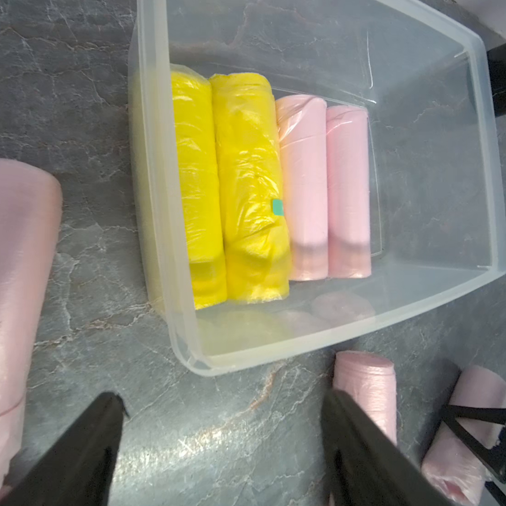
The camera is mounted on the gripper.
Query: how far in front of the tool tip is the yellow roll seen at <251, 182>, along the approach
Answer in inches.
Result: approx. 4.9 in
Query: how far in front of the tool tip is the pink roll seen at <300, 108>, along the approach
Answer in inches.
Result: approx. 6.9 in
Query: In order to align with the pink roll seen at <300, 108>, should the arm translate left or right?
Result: right
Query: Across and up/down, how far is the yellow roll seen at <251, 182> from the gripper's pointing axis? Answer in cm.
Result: 2.2 cm right / 2.7 cm up
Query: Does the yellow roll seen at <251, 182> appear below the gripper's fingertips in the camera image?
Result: no
